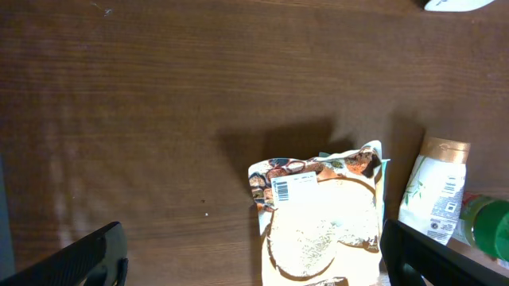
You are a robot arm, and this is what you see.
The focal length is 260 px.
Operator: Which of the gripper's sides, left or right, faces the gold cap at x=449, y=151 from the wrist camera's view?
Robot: Right
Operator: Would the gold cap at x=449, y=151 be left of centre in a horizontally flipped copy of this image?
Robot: Yes
